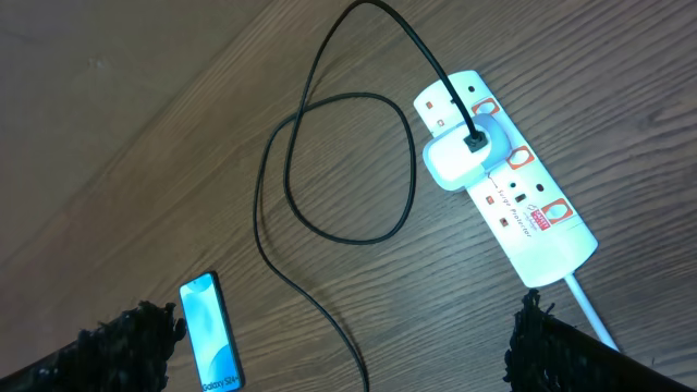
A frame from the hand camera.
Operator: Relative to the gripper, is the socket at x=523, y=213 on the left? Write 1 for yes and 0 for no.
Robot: 0
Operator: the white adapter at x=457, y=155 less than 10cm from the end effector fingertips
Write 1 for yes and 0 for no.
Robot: 0
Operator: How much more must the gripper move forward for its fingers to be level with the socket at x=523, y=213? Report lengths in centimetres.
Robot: Approx. 19.5cm
